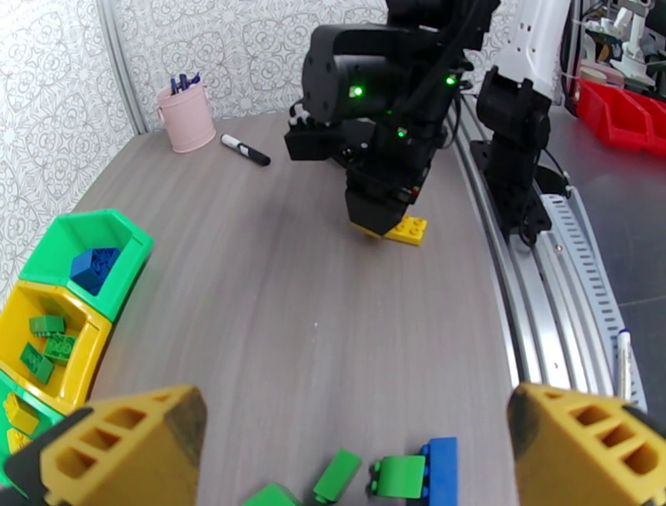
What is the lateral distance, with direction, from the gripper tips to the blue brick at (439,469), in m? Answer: 0.058m right
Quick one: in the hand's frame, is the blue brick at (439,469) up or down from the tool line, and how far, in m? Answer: 0.134m down
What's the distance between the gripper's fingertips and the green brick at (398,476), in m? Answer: Approx. 0.149m
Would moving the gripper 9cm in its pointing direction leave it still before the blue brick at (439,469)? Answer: No
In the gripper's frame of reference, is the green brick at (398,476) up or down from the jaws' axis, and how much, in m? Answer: 0.141m down
